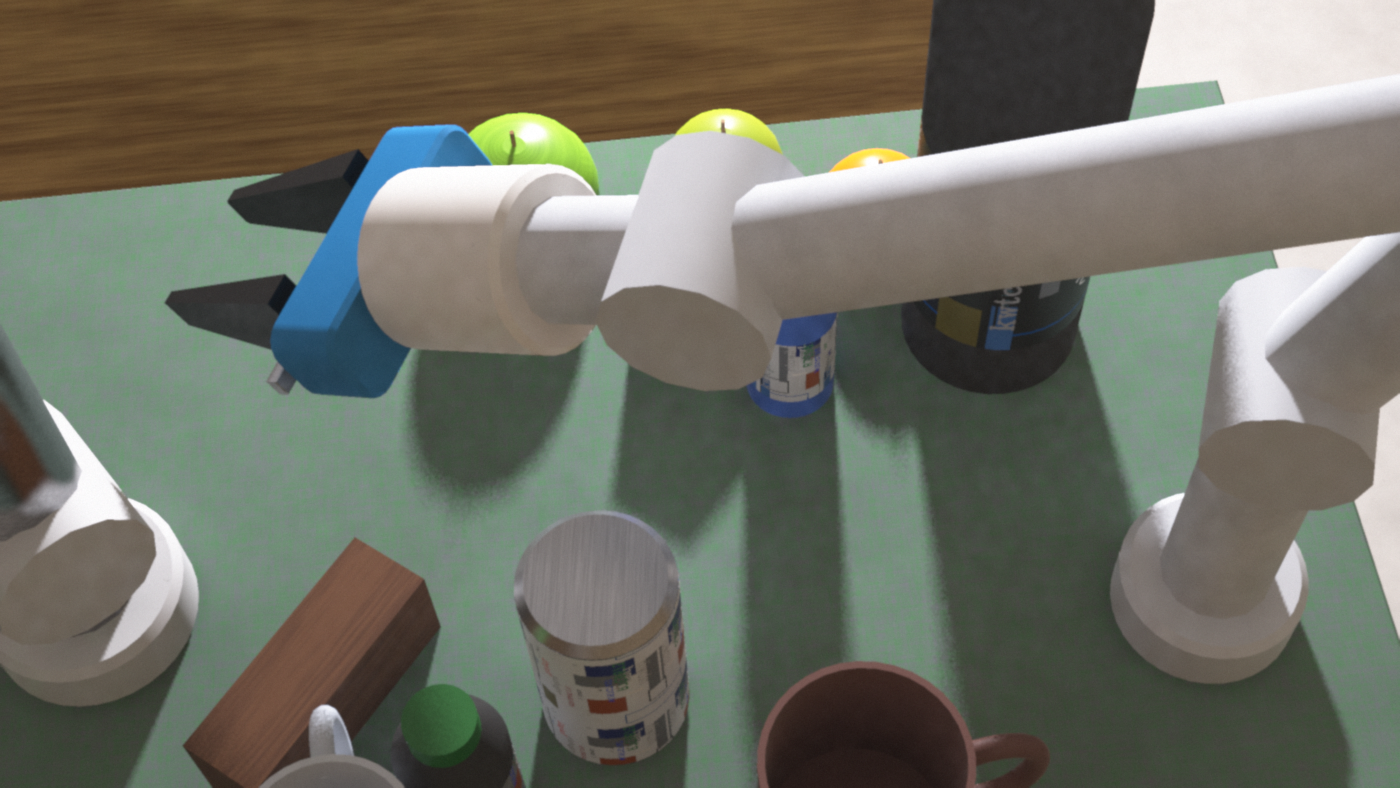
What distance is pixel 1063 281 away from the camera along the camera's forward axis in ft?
2.833

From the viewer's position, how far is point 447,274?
70.5 centimetres

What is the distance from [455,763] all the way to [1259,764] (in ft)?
1.153

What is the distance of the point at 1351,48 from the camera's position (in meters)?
2.090

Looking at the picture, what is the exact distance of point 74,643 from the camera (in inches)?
33.08

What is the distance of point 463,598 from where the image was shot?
885mm

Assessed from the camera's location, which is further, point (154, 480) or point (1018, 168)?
point (154, 480)

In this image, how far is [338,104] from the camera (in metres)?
1.387

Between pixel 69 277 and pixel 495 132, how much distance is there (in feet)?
0.797

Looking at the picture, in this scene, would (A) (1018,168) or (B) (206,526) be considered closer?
(A) (1018,168)

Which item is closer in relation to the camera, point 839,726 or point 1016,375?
point 839,726

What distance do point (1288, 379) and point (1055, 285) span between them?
19.4 cm

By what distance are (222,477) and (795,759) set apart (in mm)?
316

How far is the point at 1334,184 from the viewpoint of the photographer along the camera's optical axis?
57.1 centimetres

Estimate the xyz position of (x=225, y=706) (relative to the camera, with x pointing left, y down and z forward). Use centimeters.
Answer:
(20.2, 13.3, 80.6)

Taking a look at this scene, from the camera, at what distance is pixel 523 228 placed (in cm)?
70.1

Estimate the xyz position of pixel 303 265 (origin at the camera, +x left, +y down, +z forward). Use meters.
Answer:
(0.207, -0.067, 0.990)
